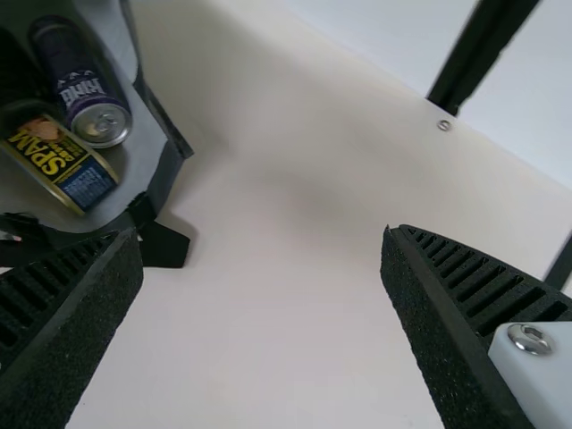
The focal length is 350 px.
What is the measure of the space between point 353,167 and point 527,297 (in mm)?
296

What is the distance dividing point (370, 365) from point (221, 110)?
0.972 feet

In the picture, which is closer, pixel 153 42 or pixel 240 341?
pixel 240 341

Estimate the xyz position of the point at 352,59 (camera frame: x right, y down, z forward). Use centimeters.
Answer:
(7.9, -18.5, 41.8)

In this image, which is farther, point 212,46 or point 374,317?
point 212,46

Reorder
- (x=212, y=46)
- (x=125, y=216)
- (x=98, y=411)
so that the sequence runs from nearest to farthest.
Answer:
(x=98, y=411), (x=125, y=216), (x=212, y=46)

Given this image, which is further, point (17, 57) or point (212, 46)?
point (212, 46)

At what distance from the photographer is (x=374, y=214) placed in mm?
344

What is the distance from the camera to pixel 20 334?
6.7 centimetres

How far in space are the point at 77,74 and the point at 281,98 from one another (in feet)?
0.670

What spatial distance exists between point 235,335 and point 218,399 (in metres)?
0.050

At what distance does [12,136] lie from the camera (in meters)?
0.316

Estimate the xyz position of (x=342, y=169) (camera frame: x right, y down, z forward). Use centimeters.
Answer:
(5.8, -4.6, 36.2)

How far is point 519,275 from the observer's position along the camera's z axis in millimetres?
80

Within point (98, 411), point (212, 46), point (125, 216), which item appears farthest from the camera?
point (212, 46)

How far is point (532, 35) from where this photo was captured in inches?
11.07

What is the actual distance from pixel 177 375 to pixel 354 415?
0.483ft

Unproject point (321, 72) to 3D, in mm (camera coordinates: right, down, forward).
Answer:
(41, -165, 410)

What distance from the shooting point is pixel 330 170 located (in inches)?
14.25

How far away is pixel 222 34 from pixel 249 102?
11.1 centimetres

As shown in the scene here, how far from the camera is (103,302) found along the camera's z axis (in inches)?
3.52

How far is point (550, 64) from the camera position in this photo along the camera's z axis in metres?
0.287

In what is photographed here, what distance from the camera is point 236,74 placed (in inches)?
16.06
